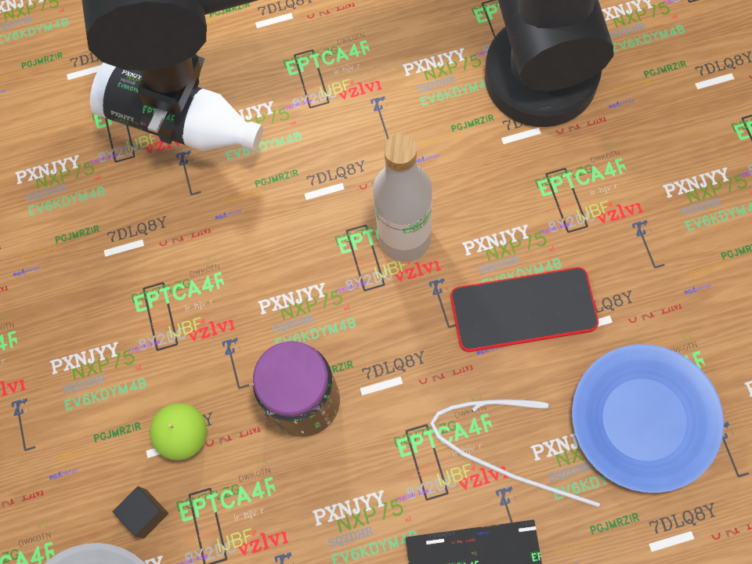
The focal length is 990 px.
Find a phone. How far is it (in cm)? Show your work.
Position in the image: (524, 309)
Opposite edges: (455, 320), (592, 298)
Span in the image = sqrt((592 - 455)^2 + (320 - 298)^2) = 139 px
True span ≈ 15.3 cm
Distance from the camera = focal length * true span / span in the image = 990 * 15.3 / 139 = 109.0 cm
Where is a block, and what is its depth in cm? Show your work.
Position in the image: (140, 512)
Opposite edges: (126, 498), (154, 527)
Span in the image = sqrt((154 - 126)^2 + (527 - 498)^2) = 40 px
True span ≈ 4.2 cm
Distance from the camera = focal length * true span / span in the image = 990 * 4.2 / 40 = 104.0 cm
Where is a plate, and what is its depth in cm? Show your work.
Position in the image: (648, 418)
Opposite edges: (573, 418), (723, 418)
Span in the image = 723 - 573 = 150 px
True span ≈ 15.6 cm
Distance from the camera = focal length * true span / span in the image = 990 * 15.6 / 150 = 103.0 cm
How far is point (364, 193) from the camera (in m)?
1.150
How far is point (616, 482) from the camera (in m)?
1.017
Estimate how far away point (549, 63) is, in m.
1.041
